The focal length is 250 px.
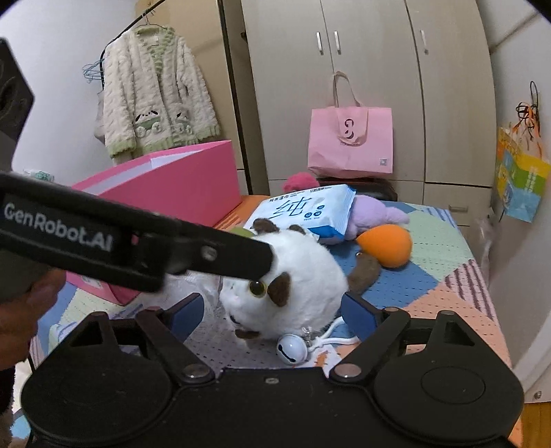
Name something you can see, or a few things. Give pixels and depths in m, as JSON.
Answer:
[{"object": "white bell", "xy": [293, 348], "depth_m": 0.146}]

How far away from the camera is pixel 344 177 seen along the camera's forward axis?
2.977 ft

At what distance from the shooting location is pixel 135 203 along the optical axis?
0.228m

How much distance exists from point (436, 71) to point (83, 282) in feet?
3.884

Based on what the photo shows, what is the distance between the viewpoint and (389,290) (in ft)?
0.648

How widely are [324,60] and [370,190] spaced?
21.91 inches

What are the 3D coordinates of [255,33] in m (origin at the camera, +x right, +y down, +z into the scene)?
(-0.068, -0.889, 0.854)

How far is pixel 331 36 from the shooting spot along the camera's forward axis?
766 millimetres

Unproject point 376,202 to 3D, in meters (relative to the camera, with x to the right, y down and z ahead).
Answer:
(0.121, -0.041, 0.276)

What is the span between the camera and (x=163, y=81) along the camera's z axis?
3.038ft

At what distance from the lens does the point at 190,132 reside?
1.098 meters

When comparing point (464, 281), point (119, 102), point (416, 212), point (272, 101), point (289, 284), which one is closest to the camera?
point (289, 284)

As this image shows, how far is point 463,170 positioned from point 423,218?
2.660ft

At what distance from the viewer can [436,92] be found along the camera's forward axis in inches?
28.40

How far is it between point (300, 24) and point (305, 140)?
524mm

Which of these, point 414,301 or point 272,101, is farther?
point 272,101

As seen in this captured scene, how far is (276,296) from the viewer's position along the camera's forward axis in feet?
0.458

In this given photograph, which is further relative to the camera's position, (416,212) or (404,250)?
(416,212)
